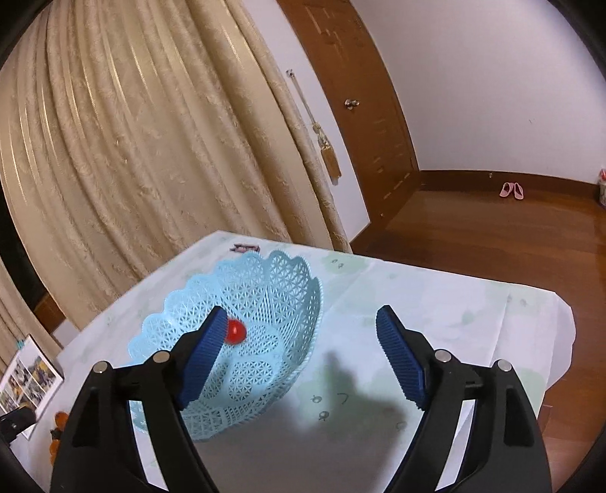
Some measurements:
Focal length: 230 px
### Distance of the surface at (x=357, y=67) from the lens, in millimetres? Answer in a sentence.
Measured from the camera, the surface at (x=357, y=67) is 1380 mm away.

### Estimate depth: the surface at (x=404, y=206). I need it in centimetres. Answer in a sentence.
The surface at (x=404, y=206) sits 197.6 cm from the camera.

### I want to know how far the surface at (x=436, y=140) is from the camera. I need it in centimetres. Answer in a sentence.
The surface at (x=436, y=140) has a depth from the camera of 180.8 cm.

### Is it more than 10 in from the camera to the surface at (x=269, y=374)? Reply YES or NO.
NO

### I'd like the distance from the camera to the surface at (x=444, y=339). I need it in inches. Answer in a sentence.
The camera sees the surface at (x=444, y=339) at a depth of 5.5 in.

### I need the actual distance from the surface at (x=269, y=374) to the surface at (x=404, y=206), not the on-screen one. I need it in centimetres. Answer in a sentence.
The straight-line distance between the surface at (x=269, y=374) and the surface at (x=404, y=206) is 209.5 cm.

